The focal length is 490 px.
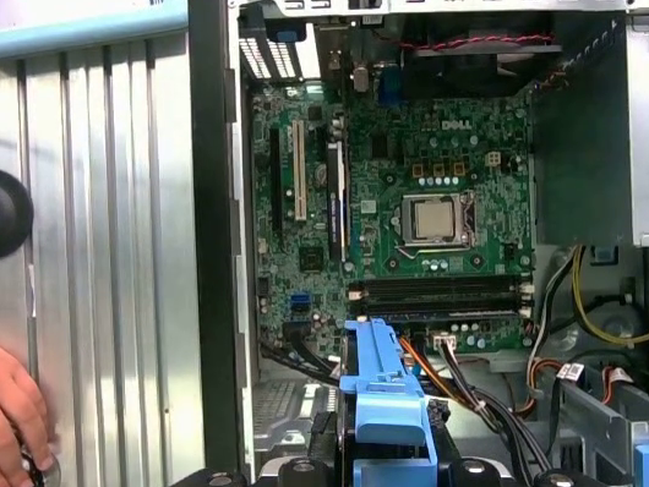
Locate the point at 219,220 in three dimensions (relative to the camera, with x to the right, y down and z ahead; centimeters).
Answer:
(-5.8, -1.3, 27.5)

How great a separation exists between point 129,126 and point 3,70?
0.13 meters

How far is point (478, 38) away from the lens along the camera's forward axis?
275 millimetres

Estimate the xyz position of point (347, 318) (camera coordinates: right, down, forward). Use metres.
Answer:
(0.020, 0.066, 0.424)

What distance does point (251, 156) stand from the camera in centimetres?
43.2

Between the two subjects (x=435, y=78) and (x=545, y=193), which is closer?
(x=435, y=78)

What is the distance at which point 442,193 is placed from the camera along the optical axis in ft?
1.38

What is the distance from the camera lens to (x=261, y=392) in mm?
400

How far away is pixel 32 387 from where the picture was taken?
43.9 centimetres

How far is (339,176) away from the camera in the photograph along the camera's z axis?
35.7 centimetres

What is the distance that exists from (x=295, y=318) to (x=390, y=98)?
0.21m

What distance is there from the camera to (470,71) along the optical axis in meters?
0.32

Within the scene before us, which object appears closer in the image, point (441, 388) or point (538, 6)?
point (538, 6)

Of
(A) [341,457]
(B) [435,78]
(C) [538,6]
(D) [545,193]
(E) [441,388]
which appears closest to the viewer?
(A) [341,457]

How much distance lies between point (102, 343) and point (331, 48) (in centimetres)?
33.3

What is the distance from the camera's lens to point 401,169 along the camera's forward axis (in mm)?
424

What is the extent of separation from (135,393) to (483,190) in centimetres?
36.8

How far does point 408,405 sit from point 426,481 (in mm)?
19

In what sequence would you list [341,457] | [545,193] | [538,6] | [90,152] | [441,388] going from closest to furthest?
1. [341,457]
2. [538,6]
3. [441,388]
4. [545,193]
5. [90,152]

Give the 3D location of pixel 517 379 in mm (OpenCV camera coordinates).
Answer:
(176, 125, 432)

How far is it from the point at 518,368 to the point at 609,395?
0.282 ft

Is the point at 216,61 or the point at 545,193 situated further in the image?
the point at 545,193

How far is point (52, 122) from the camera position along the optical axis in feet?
1.50
